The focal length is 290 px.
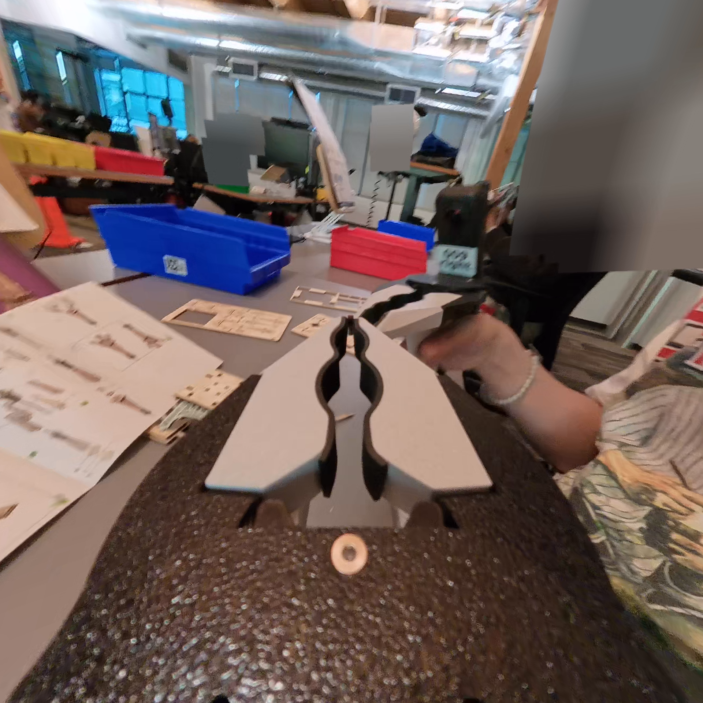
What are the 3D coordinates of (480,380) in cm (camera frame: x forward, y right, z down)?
(36.7, 16.1, 3.6)

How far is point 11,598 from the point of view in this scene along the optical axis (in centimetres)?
14.9

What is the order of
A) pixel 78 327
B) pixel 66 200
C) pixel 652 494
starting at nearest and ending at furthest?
pixel 652 494
pixel 78 327
pixel 66 200

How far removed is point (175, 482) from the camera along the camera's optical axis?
0.065 m

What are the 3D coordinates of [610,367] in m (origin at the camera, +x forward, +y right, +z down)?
(2.579, 2.265, 0.139)

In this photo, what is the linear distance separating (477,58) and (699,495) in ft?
19.462

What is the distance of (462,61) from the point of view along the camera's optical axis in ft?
14.047

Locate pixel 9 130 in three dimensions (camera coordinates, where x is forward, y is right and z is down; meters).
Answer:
(1.483, -1.721, -1.113)

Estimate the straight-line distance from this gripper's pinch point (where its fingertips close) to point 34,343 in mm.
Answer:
288

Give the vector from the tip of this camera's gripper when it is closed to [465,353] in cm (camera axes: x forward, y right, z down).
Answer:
(14.7, 11.6, 1.7)

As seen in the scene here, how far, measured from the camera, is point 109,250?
21.50 inches

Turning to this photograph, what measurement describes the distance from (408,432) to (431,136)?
10.198 feet

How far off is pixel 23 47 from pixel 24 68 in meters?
0.281

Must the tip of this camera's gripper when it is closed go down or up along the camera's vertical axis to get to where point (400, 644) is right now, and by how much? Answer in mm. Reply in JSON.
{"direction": "down", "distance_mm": 55}

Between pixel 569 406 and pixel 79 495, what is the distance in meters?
0.448

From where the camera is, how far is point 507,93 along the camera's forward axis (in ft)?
13.611

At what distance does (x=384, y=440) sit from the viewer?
0.075 metres

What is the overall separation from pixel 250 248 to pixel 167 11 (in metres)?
6.733

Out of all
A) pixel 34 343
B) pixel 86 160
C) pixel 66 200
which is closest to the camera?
pixel 34 343

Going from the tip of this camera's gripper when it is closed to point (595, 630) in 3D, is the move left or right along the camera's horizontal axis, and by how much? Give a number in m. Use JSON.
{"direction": "right", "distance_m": 0.036}

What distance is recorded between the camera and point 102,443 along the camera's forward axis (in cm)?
22.0

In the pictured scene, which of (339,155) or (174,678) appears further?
(339,155)

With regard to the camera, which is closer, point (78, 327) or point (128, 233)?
point (78, 327)

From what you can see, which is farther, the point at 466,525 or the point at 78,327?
the point at 78,327

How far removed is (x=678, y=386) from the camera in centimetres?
25.3

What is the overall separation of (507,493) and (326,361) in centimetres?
6.3

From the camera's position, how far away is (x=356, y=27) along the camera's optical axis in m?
4.312
